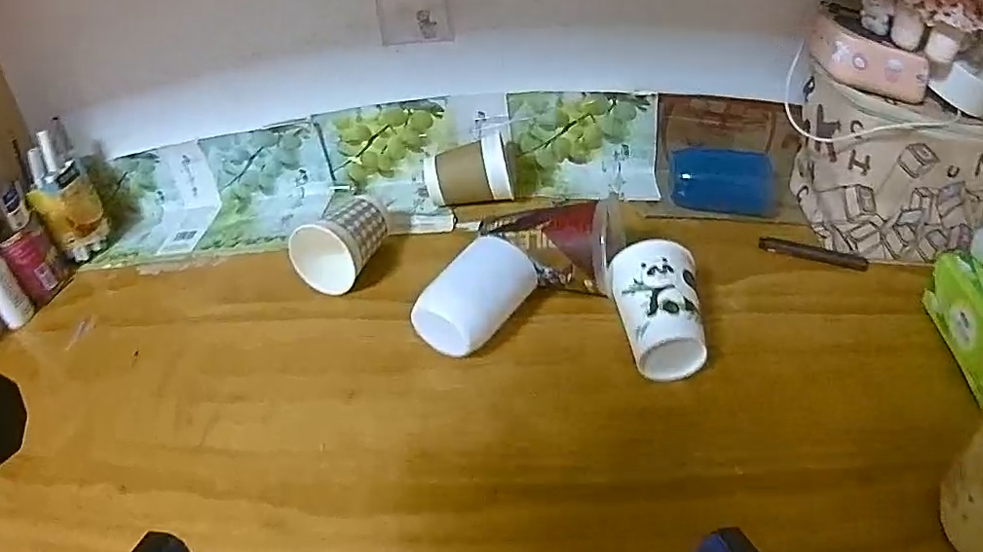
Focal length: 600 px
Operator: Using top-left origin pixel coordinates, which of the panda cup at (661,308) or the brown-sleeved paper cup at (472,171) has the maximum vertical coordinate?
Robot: the panda cup
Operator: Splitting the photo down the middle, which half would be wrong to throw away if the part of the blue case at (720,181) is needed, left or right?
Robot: right
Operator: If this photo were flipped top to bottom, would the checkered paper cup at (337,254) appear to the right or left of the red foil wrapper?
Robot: left
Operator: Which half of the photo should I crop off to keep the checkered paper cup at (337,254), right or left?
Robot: right
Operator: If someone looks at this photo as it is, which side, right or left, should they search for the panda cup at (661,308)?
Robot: right
